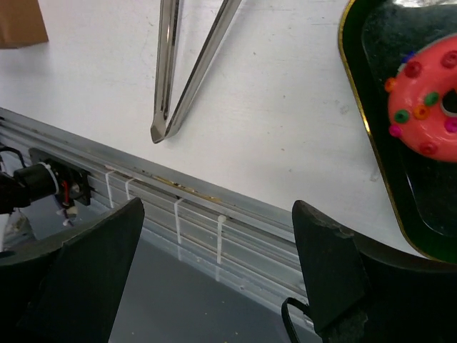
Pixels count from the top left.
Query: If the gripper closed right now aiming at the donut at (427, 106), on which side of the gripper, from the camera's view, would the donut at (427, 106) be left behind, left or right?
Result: right
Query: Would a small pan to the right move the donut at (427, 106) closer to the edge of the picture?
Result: no
